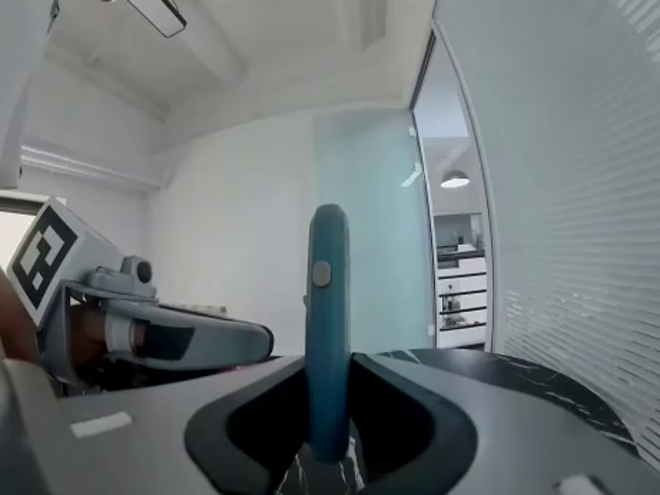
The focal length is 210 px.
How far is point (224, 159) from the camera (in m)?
2.06
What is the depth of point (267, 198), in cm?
197.9
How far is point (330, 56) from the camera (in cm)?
207.2
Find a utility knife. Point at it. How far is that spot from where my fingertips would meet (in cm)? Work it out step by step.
Where the fingertips would meet: pixel (326, 350), depth ≈ 10.7 cm
Utility knife: pixel (328, 295), depth ≈ 8.9 cm
Forward = object depth − fingertip depth = 8.9 − 10.7 = -1.8 cm
Right of the fingertips ≈ 0.2 cm
Down from the fingertips ≈ -3.4 cm
Total distance = √(forward² + right² + down²) = √((-1.8)² + 0.2² + (-3.4)²) = 3.9 cm
